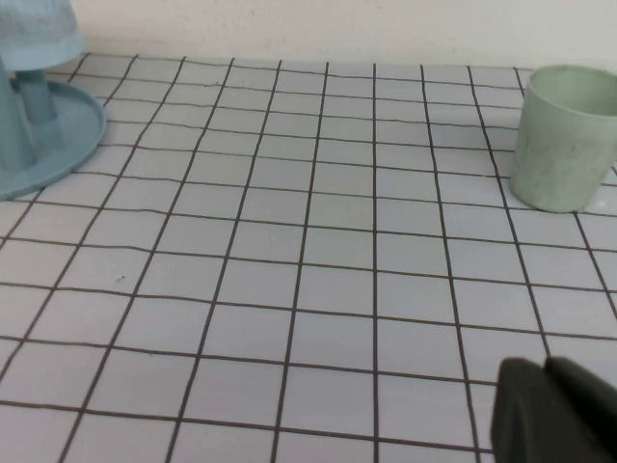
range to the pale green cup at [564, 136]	36.4 cm.
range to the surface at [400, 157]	44.6 cm.
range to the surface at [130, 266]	34.6 cm.
